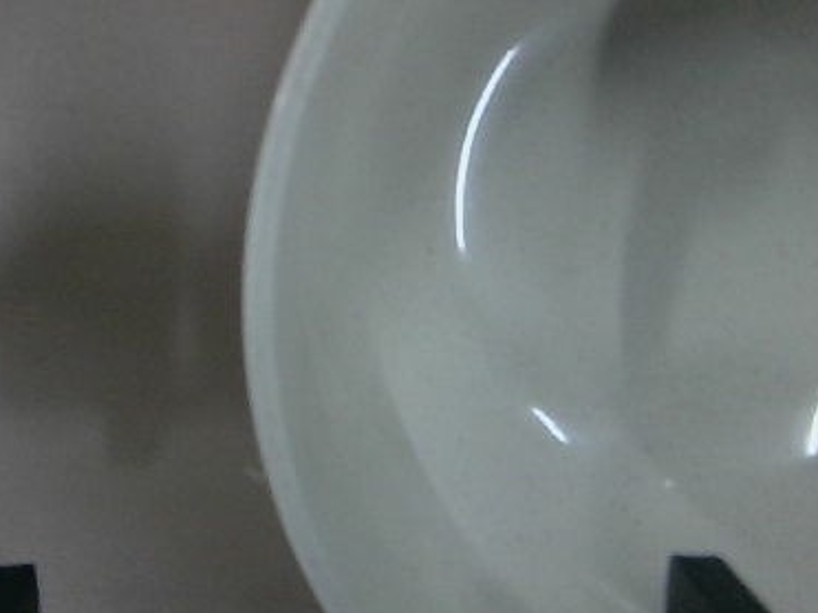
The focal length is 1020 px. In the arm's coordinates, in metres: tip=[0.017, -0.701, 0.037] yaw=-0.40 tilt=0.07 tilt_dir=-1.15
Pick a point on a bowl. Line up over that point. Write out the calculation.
Bowl: at (605, 243)
Spot straight below the gripper: (323, 490)
Error right in the image ≈ 0.052 m
Error up in the image ≈ 0.047 m
Image right, in the arm's axes = (cos(yaw), sin(yaw)) = (cos(-0.40), sin(-0.40)) = (0.921, -0.389)
Image up, in the arm's axes = (-sin(yaw), cos(yaw)) = (0.389, 0.921)
Move = error right × image right + error up × image up = 0.052 × (0.921, -0.389) + 0.047 × (0.389, 0.921) = (0.066, 0.023) m
Goal = tip + move = (0.017, -0.701) + (0.066, 0.023) = (0.083, -0.678) m
Length of the move = √(0.066² + 0.023²) = 0.070 m
Lined up before moving (within 0.02 m)? 0.070 ≥ 0.02, so no
